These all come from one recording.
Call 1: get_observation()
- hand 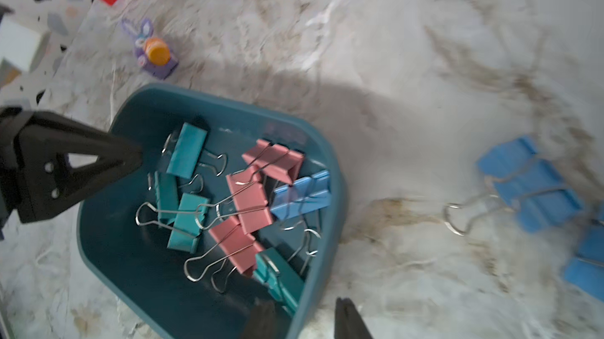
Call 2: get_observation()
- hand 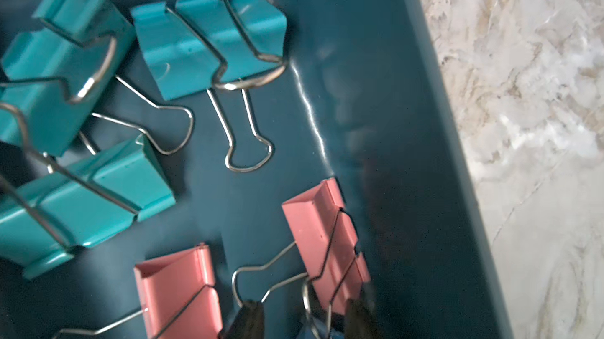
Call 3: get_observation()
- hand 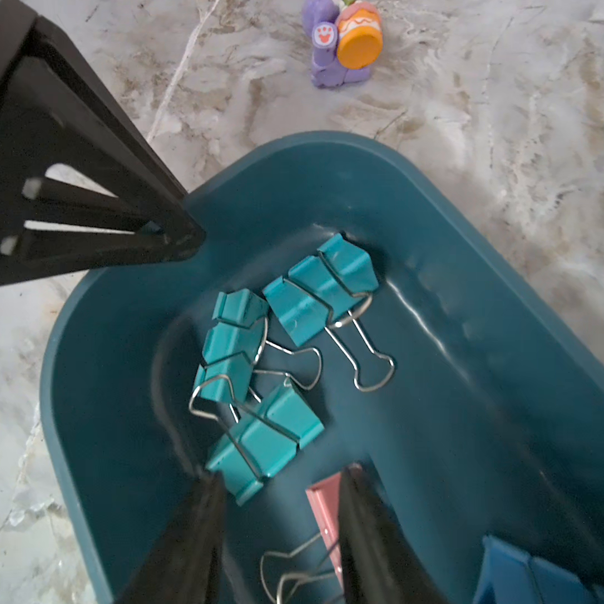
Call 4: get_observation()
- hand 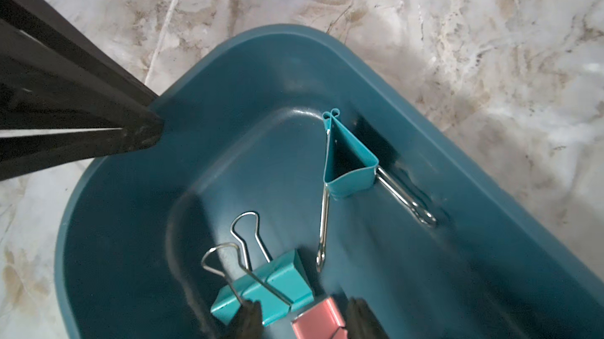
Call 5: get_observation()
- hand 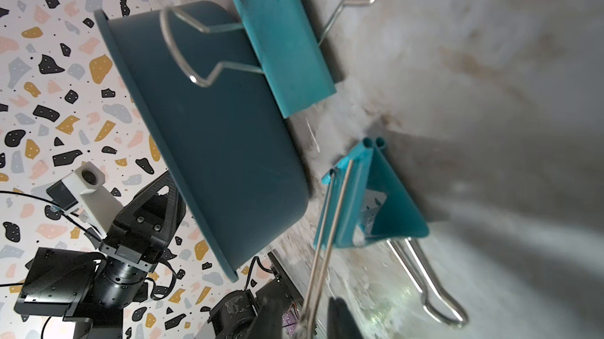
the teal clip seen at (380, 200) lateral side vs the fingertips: Right
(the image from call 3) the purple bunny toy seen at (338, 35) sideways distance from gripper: Right: 30mm
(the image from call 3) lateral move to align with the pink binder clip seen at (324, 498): Right: 17mm
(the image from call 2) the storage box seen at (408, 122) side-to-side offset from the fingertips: Right: 33mm
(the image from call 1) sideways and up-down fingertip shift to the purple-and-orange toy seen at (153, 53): Left: 180mm, then up: 39mm
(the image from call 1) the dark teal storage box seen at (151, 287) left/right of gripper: Left
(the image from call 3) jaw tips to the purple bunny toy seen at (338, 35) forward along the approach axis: 178mm
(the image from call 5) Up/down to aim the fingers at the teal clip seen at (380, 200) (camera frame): Up
